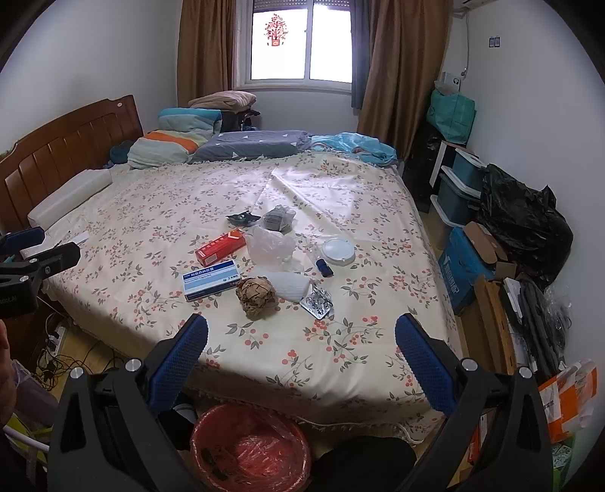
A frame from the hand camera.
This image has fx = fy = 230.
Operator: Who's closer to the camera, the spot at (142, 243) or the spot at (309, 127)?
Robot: The spot at (142, 243).
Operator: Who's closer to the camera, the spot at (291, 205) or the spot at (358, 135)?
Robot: The spot at (291, 205).
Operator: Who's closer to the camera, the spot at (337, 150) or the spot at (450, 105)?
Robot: The spot at (337, 150).
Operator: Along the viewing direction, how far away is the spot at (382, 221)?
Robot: About 71.5 centimetres.
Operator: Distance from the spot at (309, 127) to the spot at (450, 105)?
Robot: About 136.5 centimetres.
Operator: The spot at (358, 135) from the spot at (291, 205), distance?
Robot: About 75.7 centimetres.
